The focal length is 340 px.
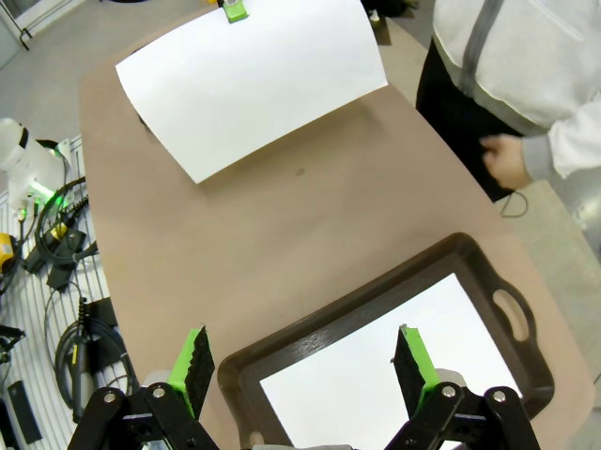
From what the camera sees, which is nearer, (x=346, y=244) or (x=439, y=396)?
(x=439, y=396)

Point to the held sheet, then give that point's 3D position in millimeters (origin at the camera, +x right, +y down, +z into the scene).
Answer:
(250, 80), at (-59, -179, 368)

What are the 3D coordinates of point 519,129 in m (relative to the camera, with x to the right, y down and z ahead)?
(0.403, -0.188, 0.511)

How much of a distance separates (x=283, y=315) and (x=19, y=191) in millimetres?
723

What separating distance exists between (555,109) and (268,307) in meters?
0.533

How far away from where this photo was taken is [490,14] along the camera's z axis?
385mm

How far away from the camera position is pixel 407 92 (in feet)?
5.547

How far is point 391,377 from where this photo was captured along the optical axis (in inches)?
15.55

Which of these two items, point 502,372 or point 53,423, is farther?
point 53,423

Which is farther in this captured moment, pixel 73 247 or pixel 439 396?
pixel 73 247

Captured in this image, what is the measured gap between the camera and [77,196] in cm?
71.8

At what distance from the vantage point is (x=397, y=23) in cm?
196.3

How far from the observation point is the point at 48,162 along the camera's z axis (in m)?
0.663

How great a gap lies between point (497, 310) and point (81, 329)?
2.406 feet

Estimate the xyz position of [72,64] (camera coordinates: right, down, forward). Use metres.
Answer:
(-1.875, -1.385, 2.090)

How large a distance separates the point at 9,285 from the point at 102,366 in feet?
1.326

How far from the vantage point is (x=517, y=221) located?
1378 mm

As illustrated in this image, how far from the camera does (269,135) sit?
1.398 ft
